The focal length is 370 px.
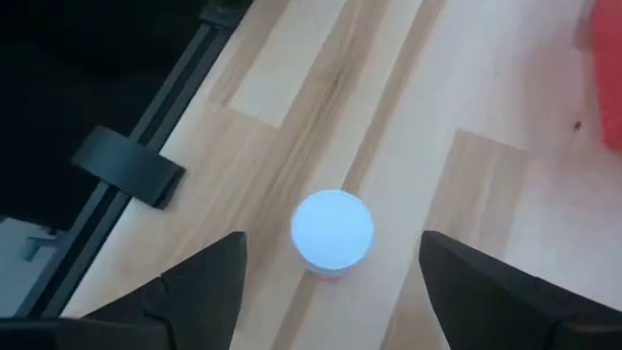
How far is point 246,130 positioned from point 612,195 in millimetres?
191

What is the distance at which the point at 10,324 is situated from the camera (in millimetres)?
34

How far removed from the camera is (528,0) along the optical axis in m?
0.227

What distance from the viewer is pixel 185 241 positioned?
0.616 feet

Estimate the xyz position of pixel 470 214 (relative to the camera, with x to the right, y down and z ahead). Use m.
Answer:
(0.080, 0.020, 0.185)

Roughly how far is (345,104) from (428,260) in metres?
0.122

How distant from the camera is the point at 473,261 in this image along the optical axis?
0.084 meters

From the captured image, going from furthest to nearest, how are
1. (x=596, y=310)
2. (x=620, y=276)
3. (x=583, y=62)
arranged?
(x=583, y=62)
(x=620, y=276)
(x=596, y=310)

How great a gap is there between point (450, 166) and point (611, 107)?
0.084m

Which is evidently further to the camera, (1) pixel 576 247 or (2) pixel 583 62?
(2) pixel 583 62

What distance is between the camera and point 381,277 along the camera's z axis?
178 millimetres

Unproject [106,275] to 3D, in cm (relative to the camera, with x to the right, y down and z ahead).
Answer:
(-10.6, 5.2, 18.2)

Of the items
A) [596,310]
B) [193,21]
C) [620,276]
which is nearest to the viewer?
[596,310]

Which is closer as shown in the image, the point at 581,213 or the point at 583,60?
the point at 581,213

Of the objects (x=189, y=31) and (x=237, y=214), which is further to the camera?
(x=189, y=31)

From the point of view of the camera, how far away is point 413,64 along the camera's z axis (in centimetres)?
21.3

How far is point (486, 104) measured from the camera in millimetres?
203

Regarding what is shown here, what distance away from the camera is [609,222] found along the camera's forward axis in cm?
18.2

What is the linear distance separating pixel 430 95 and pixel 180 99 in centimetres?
14.3

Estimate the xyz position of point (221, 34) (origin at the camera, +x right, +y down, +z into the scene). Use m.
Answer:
(-0.055, -0.087, 0.226)

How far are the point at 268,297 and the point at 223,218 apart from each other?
0.156 feet

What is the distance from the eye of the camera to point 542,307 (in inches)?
2.47

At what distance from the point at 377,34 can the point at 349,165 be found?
0.085 meters
